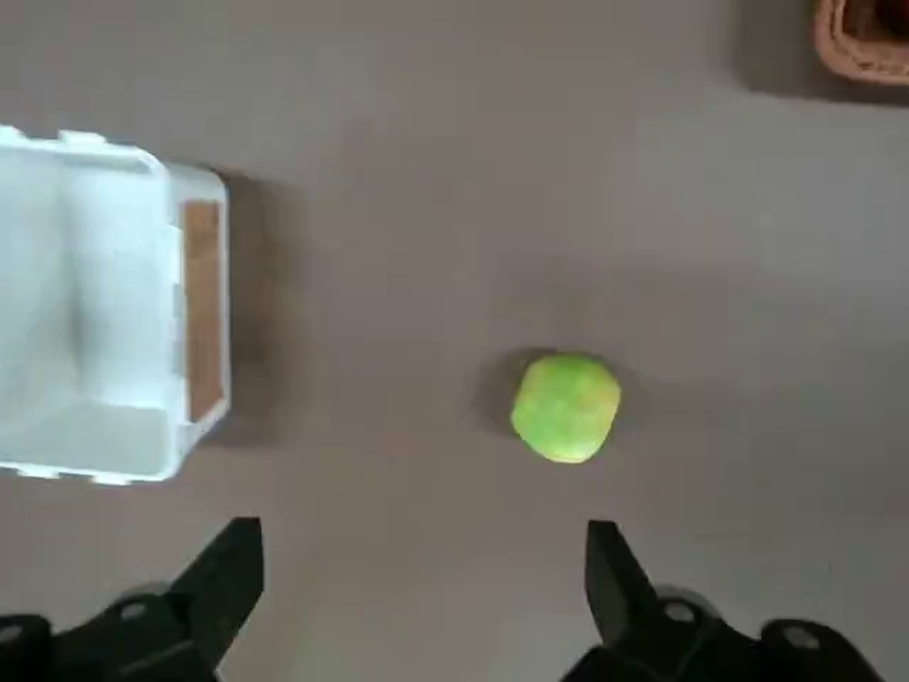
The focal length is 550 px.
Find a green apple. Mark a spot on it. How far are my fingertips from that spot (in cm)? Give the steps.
Where the fingertips would meet: at (427, 527), depth ≈ 15.6 cm
Green apple: at (567, 407), depth ≈ 39.2 cm
Forward = object depth - fingertip depth = 39.2 - 15.6 = 23.6 cm
Right of the fingertips ≈ 8.7 cm
Down from the fingertips ≈ -0.9 cm
Straight-line distance = sqrt(forward^2 + right^2 + down^2) = sqrt(23.6^2 + 8.7^2 + (-0.9)^2) = 25.2 cm
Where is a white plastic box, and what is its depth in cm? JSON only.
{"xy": [100, 304], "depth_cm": 45.1}
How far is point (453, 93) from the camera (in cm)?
40.7
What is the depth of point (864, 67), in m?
0.361
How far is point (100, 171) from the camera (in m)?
0.423
